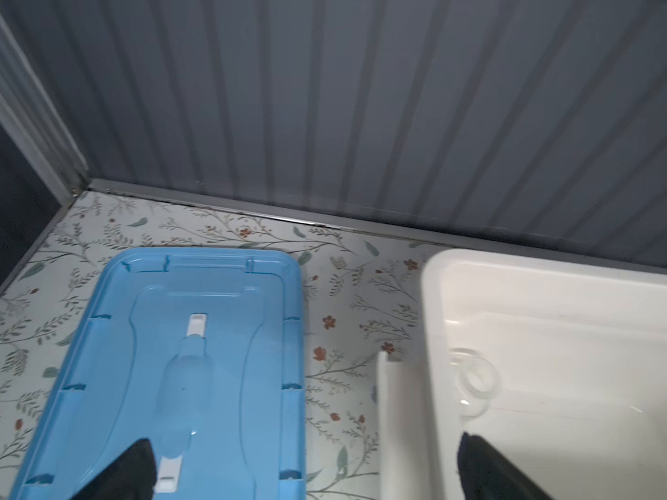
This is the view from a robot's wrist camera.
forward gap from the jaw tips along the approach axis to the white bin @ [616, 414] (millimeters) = 171
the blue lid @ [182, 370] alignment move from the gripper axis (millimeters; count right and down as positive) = -130, +143
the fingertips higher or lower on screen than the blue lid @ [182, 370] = lower
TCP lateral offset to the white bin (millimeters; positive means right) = +335
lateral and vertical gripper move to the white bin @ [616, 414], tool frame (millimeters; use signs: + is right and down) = +335, +184
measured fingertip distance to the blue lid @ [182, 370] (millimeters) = 274
